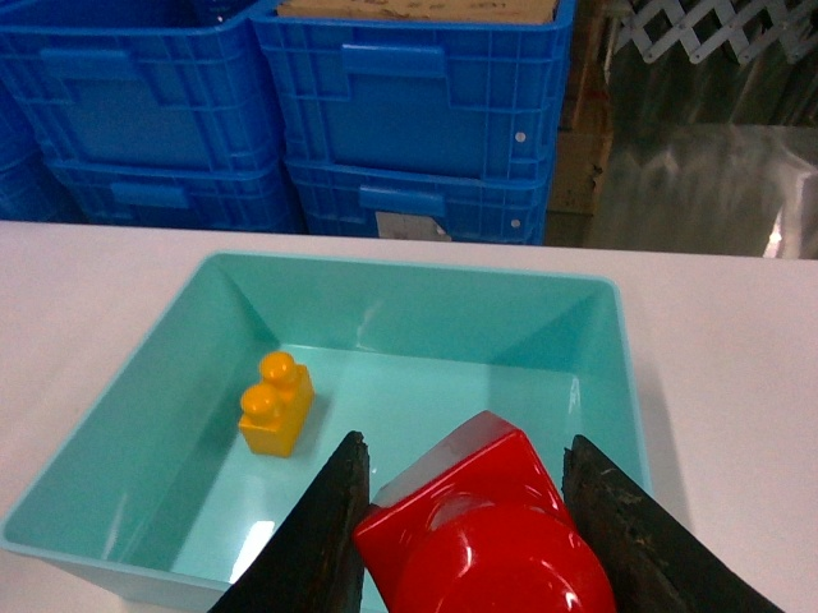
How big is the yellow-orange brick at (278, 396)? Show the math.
Actual span ≈ 7.3 cm
Endpoints: (254, 451), (295, 361)
Span in the image = √((295 - 254)² + (451 - 361)²) = 99 px
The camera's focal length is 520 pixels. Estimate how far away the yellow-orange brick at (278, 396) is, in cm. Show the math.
Distance = focal length × actual span / span in the image = 520 × 7.3 / 99 = 38.3 cm
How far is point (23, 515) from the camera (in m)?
0.263
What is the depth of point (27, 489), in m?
0.267
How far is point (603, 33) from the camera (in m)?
1.197
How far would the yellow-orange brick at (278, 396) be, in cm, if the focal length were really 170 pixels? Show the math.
Distance = focal length × actual span / span in the image = 170 × 7.3 / 99 = 12.5 cm
